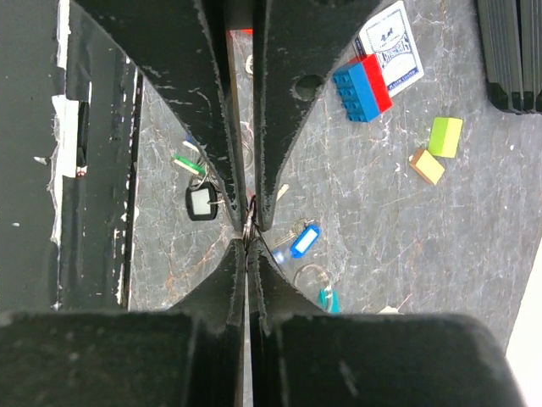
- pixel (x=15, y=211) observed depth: 315 mm.
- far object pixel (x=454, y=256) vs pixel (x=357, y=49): Pixel (x=454, y=256).
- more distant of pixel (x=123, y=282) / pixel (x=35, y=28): Pixel (x=123, y=282).
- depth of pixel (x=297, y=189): 436 mm.
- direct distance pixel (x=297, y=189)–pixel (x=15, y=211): 288 mm.
